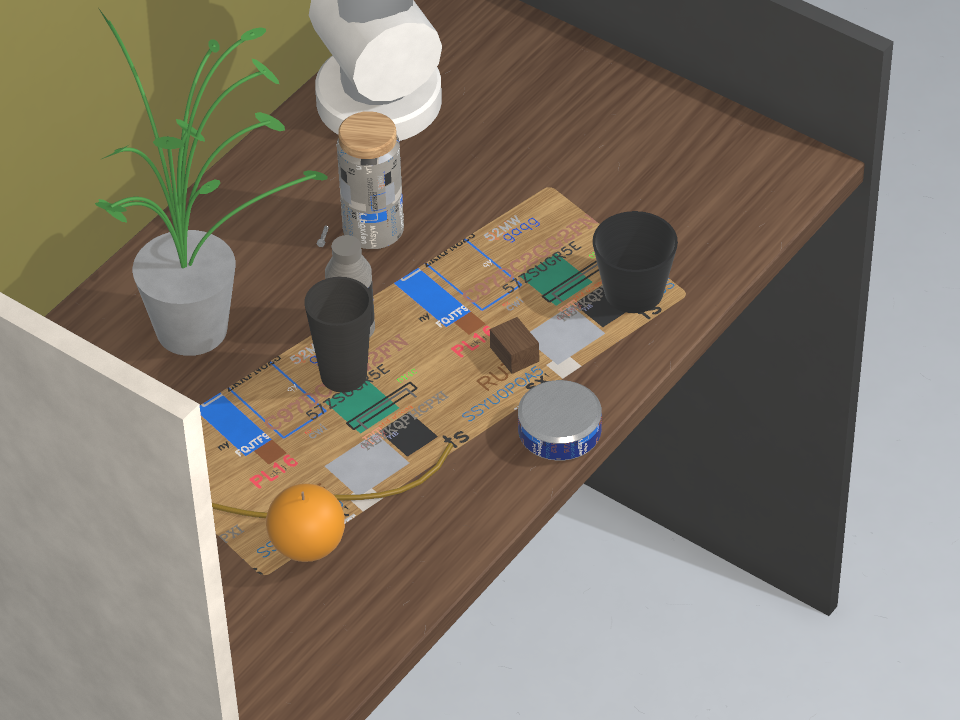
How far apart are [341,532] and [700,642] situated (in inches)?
41.49

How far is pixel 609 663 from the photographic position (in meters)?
4.10

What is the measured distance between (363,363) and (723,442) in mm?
845

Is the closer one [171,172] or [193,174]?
[171,172]

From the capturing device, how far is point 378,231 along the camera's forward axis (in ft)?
11.35

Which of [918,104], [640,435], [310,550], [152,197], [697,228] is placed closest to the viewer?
[310,550]

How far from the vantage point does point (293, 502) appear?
124.30 inches

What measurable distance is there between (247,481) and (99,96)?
0.56m

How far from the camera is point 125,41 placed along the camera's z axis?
3.59m

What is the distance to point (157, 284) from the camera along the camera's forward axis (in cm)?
332.5

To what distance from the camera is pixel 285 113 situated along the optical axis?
363.2 centimetres

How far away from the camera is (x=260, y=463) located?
10.776ft

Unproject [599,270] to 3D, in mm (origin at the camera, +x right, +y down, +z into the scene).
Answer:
(125, -94, 3395)

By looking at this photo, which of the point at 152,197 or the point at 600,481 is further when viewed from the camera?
the point at 600,481

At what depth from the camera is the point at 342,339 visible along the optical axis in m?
3.28

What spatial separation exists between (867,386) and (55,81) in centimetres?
137.6

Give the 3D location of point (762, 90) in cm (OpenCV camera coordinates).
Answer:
(31.2, -29.8, 359.0)
